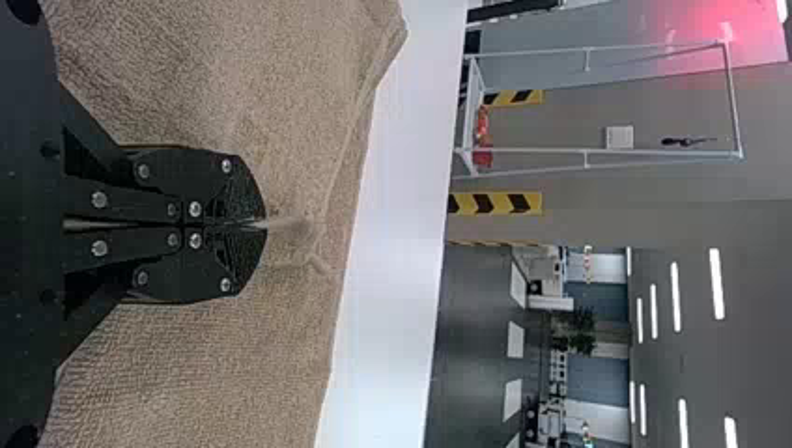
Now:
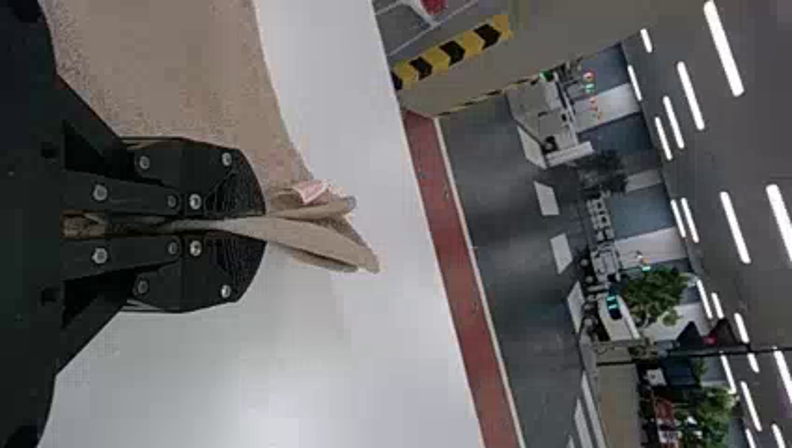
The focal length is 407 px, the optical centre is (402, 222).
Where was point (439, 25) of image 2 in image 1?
[479, 177]
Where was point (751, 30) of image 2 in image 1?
[743, 268]
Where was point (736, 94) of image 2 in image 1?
[718, 317]
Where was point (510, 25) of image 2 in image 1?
[541, 205]
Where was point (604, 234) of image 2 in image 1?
[557, 388]
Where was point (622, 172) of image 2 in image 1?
[593, 335]
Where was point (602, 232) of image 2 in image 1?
[556, 385]
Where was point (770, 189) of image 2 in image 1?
[728, 421]
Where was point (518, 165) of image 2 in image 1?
[500, 297]
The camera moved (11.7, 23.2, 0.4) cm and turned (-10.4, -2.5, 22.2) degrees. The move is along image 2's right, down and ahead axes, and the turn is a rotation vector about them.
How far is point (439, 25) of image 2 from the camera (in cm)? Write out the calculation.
Same point in image 1: (479, 177)
Lens distortion: small
Corrected for the turn = (479, 177) rotated by (10.4, 2.5, -22.2) degrees = (462, 70)
Shift in y = 70 − 25 = 45 px
Pixels from centre = 70 − 222 = -152 px
Depth = (focal length × move down − pixels from centre × move ahead) / shift = (407 × 23.2 − (-152) × 0.4) / 45 = (9442.4 − (-60.8)) / 45 = 9503.2 / 45 = 211.2 cm
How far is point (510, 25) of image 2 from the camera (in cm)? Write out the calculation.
Same point in image 1: (541, 205)
Lens distortion: small
Corrected for the turn = (541, 205) rotated by (10.4, 2.5, -22.2) degrees = (534, 72)
Shift in y = 72 − 25 = 47 px
Pixels from centre = 72 − 222 = -150 px
Depth = (focal length × move down − pixels from centre × move ahead) / shift = (407 × 23.2 − (-150) × 0.4) / 47 = (9442.4 − (-60)) / 47 = 9502.4 / 47 = 202.2 cm
